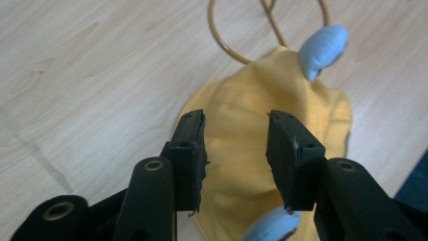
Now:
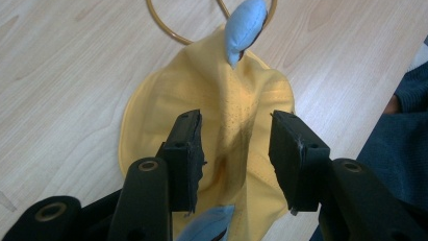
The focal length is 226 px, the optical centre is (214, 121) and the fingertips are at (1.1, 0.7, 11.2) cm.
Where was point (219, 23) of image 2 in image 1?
[273, 45]
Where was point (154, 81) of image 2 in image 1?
[213, 90]
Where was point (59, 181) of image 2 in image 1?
[113, 170]
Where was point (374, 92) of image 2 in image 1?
[419, 125]
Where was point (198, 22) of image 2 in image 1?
[253, 42]
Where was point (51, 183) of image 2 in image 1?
[105, 172]
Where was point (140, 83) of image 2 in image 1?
[195, 91]
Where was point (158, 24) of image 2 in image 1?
[217, 41]
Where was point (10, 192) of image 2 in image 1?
[69, 175]
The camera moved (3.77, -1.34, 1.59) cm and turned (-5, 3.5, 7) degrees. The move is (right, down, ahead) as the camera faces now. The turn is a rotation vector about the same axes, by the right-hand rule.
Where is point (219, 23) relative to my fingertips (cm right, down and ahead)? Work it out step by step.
In image 1: (273, 45)
Lens distortion: small
With the camera's turn undone = (273, 45) rotated by (5, -3.5, -7) degrees = (249, 17)
Parallax in x = 249 - 219 = 30 px
Pixels from centre = 249 - 214 = 35 px
Depth = (focal length * move right - pixels from centre * move ahead) / parallax = (226 * 3.77 - 35 * 1.59) / 30 = (852.02 - 55.65) / 30 = 796.37 / 30 = 26.5 cm
Right of the camera = (x - centre x) * depth / focal length = (219 - 214) * 26.5 / 226 = 0.6 cm
Down from the camera = (y - centre y) * depth / focal length = (23 - 121) * 26.5 / 226 = -11.5 cm
From the fingertips = (right, down, depth) - fingertips = (0.6, -11.5, 26.5) - (1.1, 0.7, 11.2) = (-0.5, -12.2, 15.3) cm
Between the fingers? no
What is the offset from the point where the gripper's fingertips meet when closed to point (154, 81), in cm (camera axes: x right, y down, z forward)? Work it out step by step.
In image 1: (213, 90)
Lens distortion: small
With the camera's turn undone = (213, 90) rotated by (5, -3.5, -7) degrees = (194, 71)
Parallax in x = 194 - 154 = 40 px
Pixels from centre = 194 - 214 = -20 px
Depth = (focal length * move right - pixels from centre * move ahead) / parallax = (226 * 3.77 - (-20) * 1.59) / 40 = (852.02 - (-31.8)) / 40 = 883.82 / 40 = 22.1 cm
Right of the camera = (x - centre x) * depth / focal length = (154 - 214) * 22.1 / 226 = -5.9 cm
Down from the camera = (y - centre y) * depth / focal length = (81 - 121) * 22.1 / 226 = -3.9 cm
From the fingertips = (right, down, depth) - fingertips = (-5.9, -3.9, 22.1) - (1.1, 0.7, 11.2) = (-7.0, -4.6, 10.9) cm
Between the fingers? no
